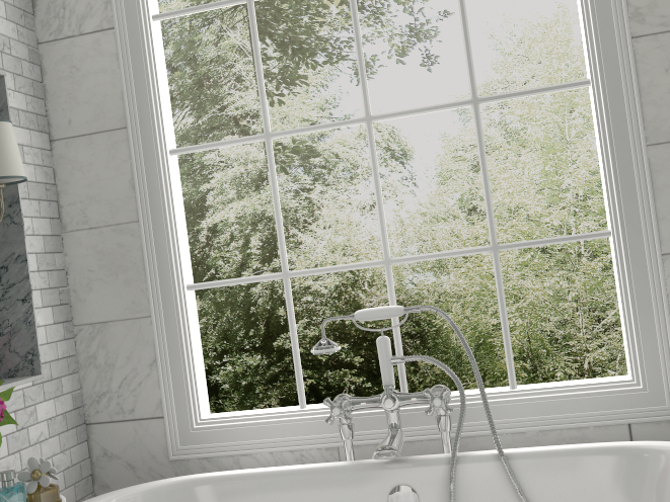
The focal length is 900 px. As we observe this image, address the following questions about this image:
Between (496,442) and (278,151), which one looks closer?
(496,442)

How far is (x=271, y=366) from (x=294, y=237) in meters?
1.26

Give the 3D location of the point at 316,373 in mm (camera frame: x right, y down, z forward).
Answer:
(-175, 1166, 8497)

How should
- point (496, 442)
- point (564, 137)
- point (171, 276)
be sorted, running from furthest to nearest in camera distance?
point (564, 137), point (171, 276), point (496, 442)

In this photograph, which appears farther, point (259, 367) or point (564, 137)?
point (259, 367)

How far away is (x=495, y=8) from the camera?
26.7ft

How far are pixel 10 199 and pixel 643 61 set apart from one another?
2.24 meters

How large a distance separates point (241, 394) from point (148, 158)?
18.2ft

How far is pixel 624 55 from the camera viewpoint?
3.04 m

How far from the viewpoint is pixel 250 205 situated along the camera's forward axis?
8607 mm

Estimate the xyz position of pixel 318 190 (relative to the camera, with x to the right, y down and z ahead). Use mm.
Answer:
(-155, -569, 8472)

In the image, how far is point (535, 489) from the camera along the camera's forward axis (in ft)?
9.27

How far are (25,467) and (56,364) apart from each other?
423 mm

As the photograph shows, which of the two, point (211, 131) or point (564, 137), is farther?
point (211, 131)

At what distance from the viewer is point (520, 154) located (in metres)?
8.11

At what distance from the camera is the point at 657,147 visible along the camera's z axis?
3031 mm

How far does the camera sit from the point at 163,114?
3391 millimetres

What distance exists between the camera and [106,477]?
3432 mm

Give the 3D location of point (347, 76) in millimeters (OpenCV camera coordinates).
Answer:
(111, -1633, 8404)

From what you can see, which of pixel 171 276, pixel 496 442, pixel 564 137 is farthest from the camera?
pixel 564 137

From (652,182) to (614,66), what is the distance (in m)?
0.41

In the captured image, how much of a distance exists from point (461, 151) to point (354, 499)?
5644 mm

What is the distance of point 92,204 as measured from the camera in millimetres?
3431
